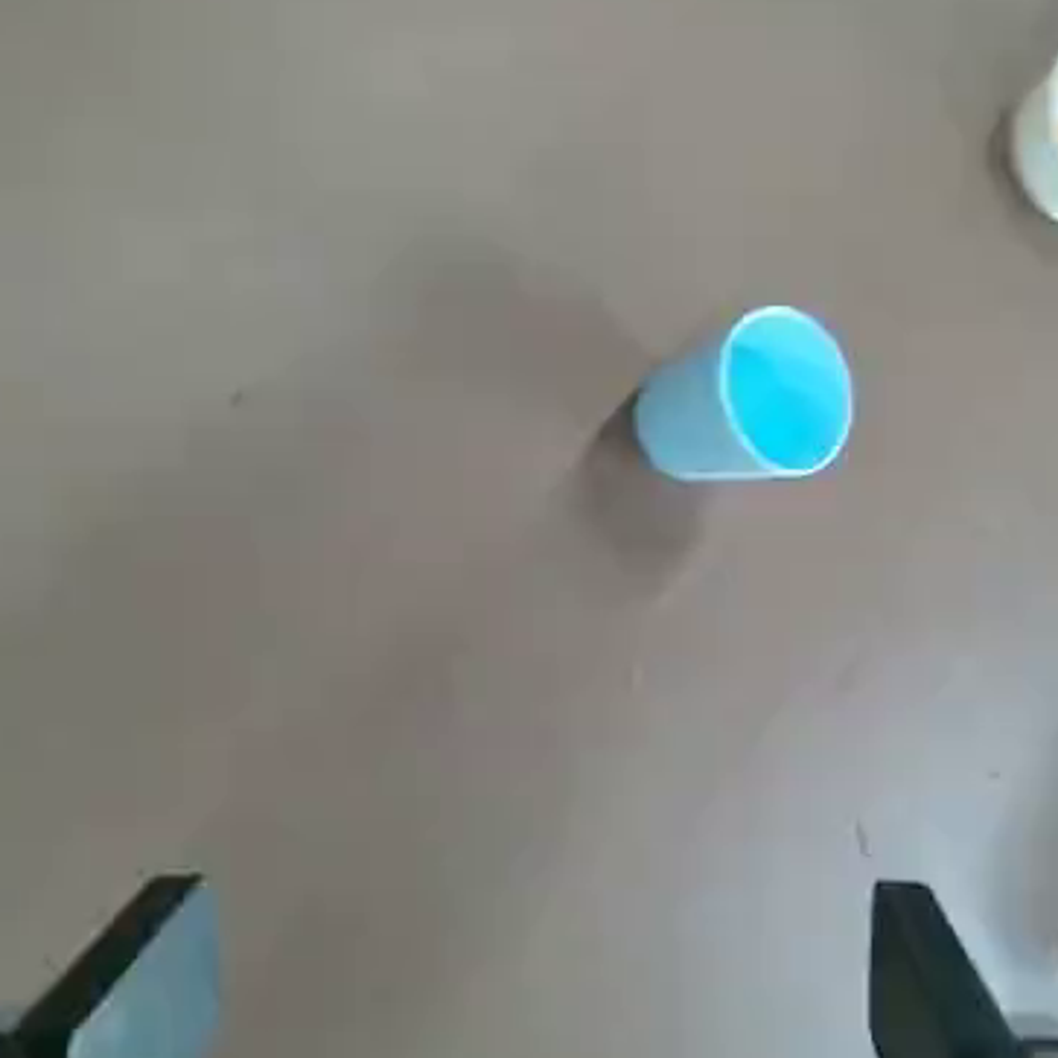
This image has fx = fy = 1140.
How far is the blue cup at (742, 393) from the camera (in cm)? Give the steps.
True size ≈ 10.1 cm
Endpoints: (639, 393), (852, 393)
Apparent size = 852 - 639 = 213 px
Distance from the camera = focal length · true size / apparent size = 1140 · 10.1 / 213 = 54.1 cm
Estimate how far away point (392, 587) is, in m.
0.483
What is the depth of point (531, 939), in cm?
50.1
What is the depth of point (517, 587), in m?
0.516
